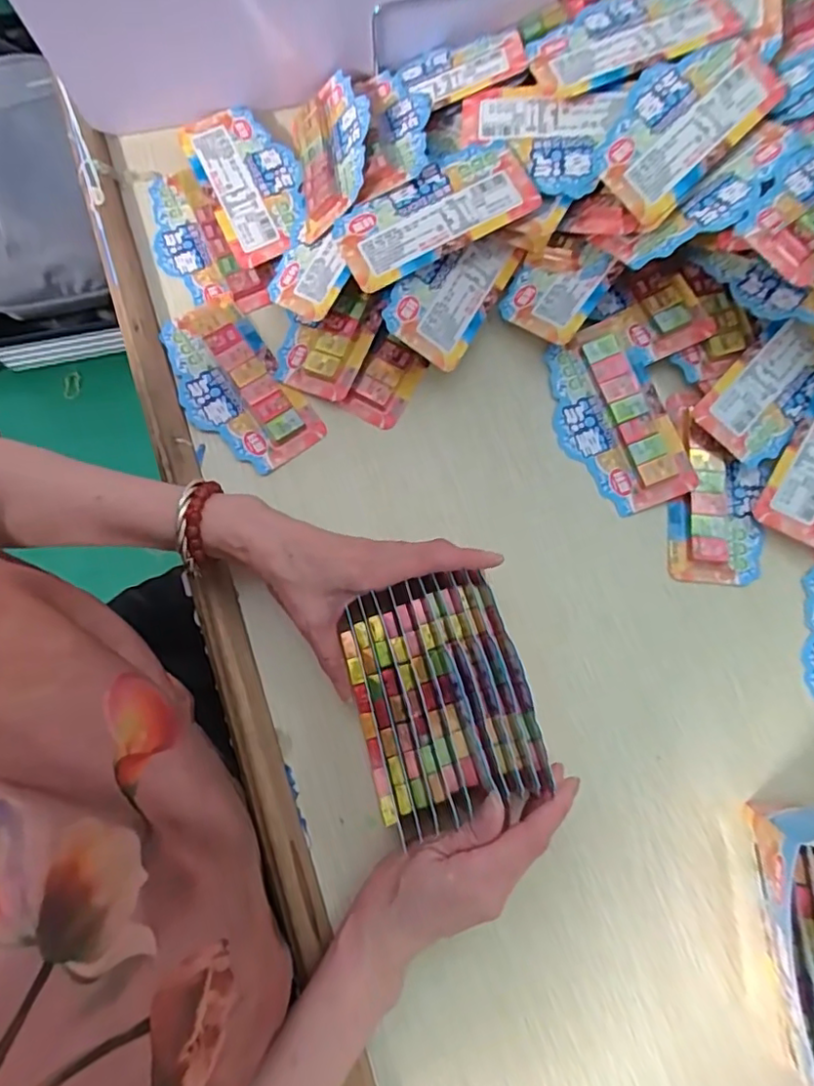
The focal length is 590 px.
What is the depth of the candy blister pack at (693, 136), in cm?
41.2
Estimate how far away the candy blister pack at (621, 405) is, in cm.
43.8
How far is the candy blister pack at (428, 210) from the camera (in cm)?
42.8
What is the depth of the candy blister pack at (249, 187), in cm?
47.5
